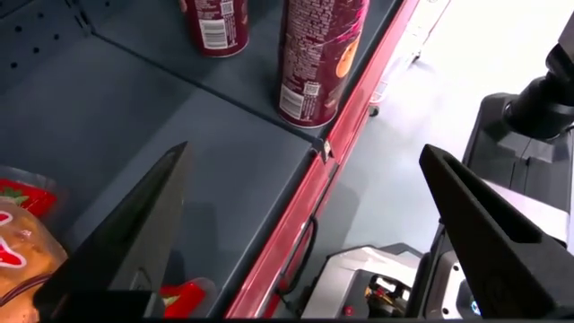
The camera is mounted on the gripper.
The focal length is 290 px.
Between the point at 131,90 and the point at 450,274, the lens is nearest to the point at 131,90.
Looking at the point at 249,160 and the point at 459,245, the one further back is the point at 249,160.
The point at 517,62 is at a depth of 174 cm.
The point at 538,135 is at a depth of 47 cm.
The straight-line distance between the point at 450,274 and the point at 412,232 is 91 cm.
